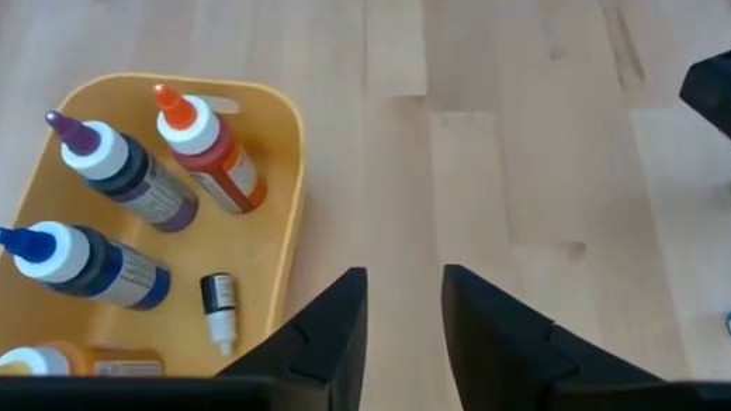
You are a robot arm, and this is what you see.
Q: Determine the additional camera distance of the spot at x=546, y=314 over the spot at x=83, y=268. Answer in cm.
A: That's about 5.7 centimeters.
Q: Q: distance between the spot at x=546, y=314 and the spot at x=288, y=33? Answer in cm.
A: Somewhere around 28.3 centimeters.
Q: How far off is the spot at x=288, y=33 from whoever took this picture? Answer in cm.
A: 36.7 centimeters, roughly.
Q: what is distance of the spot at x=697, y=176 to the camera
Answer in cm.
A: Its depth is about 30.4 centimeters.
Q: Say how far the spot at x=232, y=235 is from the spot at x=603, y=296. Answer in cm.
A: Estimated: 24.1 centimeters.
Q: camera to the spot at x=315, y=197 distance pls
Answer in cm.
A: The camera is 31.5 centimeters from the spot at x=315, y=197.
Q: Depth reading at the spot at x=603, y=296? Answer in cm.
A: Estimated at 28.0 centimeters.
